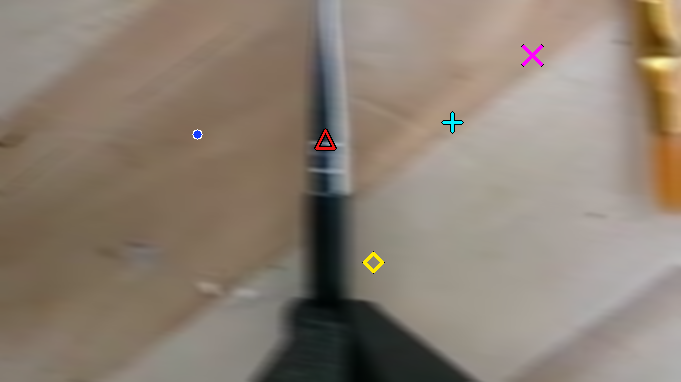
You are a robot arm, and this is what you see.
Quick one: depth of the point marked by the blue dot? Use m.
Approximately 0.105 m

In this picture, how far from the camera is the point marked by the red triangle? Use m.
Approximately 0.107 m

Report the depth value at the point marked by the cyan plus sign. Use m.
Approximately 0.112 m

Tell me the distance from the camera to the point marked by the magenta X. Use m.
Approximately 0.111 m

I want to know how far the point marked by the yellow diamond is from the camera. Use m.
Approximately 0.115 m

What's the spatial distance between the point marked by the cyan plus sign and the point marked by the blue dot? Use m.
Approximately 0.040 m

